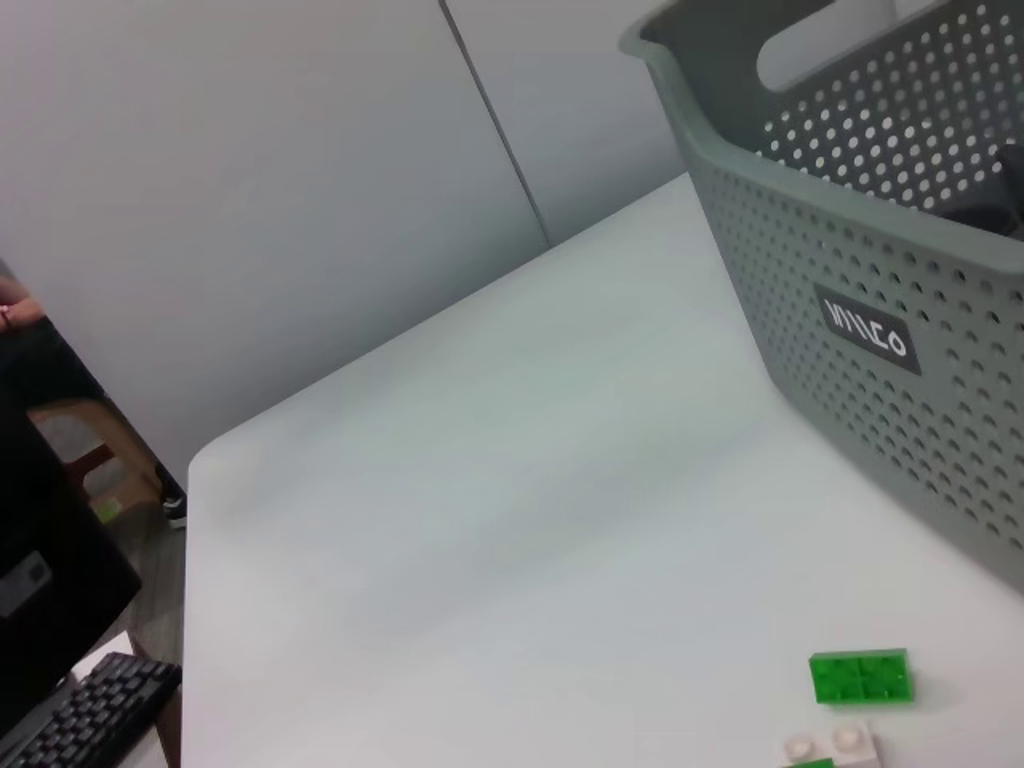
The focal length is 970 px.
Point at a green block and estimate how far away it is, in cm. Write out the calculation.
Pixel: (863, 676)
Opposite edges: (813, 681), (910, 676)
Size in pixels = √((910 - 813)² + (681 - 676)²) = 97 px
Physical size ≈ 3.2 cm
Distance = focal length · physical size / size in pixels = 970 · 3.2 / 97 = 32.0 cm
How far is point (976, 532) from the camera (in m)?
0.344
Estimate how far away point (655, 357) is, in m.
0.580
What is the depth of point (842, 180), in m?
0.514
